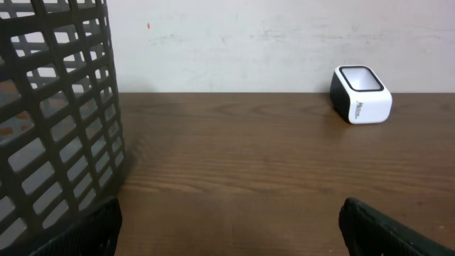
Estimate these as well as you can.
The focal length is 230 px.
1. Measured only along the gripper's pointing direction, how far away from the fingertips is the grey plastic basket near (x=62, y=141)? Use cm. A rough figure will do.
10
2. What is the lateral distance, with direction, from the gripper tips to the grey plastic basket? Use cm. A rough figure will do. Positive means right.
-14
